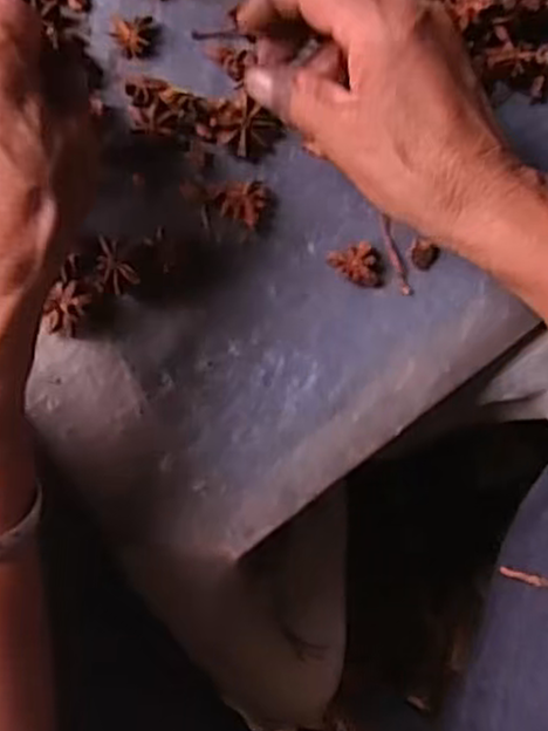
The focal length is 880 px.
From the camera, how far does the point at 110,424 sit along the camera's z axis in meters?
0.400

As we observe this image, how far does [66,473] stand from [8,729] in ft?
0.396

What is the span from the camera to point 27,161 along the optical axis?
31.0cm

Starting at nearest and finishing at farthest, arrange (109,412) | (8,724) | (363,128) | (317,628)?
(8,724)
(363,128)
(109,412)
(317,628)

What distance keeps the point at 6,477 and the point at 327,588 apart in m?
0.267

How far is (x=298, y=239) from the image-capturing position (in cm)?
42.6

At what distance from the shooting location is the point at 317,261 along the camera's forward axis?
42.6 centimetres

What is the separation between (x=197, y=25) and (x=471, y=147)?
172mm

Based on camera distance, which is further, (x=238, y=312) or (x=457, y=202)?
(x=238, y=312)

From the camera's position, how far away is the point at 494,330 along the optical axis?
0.423m

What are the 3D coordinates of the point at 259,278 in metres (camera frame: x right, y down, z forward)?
(-0.007, -0.041, 0.419)

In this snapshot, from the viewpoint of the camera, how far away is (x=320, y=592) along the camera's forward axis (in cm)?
52.6

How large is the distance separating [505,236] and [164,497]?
0.187m

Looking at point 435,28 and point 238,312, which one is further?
point 238,312

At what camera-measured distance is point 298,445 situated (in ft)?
1.334

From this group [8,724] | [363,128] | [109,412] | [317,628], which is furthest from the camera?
[317,628]

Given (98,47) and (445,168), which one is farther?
(98,47)

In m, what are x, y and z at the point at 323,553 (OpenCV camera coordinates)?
(0.030, 0.114, 0.529)

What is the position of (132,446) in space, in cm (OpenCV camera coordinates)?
(-6.4, 3.7, 40.1)

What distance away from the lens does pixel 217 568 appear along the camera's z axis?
0.407 metres

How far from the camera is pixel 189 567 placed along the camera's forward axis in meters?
0.404

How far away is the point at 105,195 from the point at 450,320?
0.561 ft

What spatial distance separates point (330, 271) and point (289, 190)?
0.044 meters
